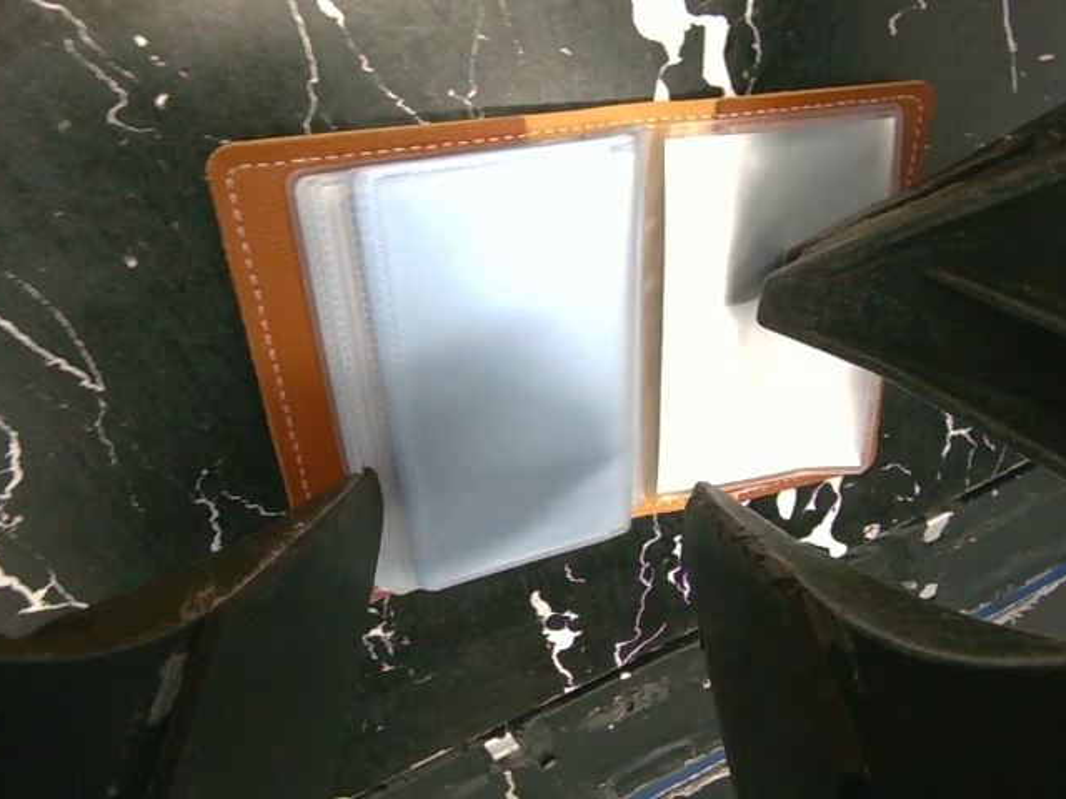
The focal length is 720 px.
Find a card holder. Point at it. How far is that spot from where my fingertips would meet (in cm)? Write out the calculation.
Where the fingertips would meet: at (526, 492), depth: about 14.9 cm
Card holder: at (495, 267), depth: about 14.3 cm
Ahead = object depth - fingertip depth = 14.3 - 14.9 = -0.6 cm
Right of the fingertips: about -0.6 cm
Down from the fingertips: about -4.5 cm
Straight-line distance = sqrt(ahead^2 + right^2 + down^2) = sqrt((-0.6)^2 + (-0.6)^2 + (-4.5)^2) = 4.6 cm
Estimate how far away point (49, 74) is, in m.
0.116
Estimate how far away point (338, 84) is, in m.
0.131
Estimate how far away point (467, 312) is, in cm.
14.5
